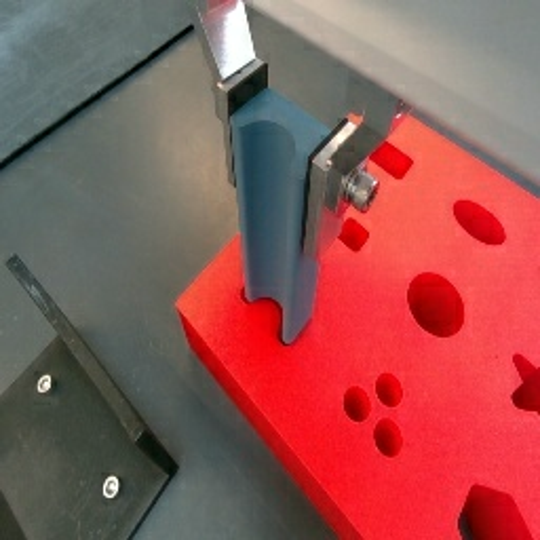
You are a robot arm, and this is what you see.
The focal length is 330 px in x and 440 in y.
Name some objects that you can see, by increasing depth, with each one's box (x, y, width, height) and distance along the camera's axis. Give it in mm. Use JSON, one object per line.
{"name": "red board with holes", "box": [177, 118, 363, 422], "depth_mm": 180}
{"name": "black metal bracket", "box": [0, 255, 177, 285], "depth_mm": 205}

